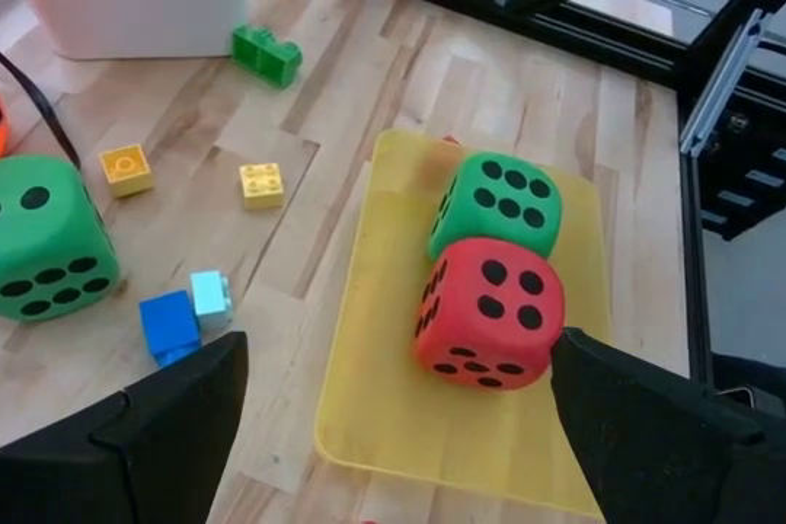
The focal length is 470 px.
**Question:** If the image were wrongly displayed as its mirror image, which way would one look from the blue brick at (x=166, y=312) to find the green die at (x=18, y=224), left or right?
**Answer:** right

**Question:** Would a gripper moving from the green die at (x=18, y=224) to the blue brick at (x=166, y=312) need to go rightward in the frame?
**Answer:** yes

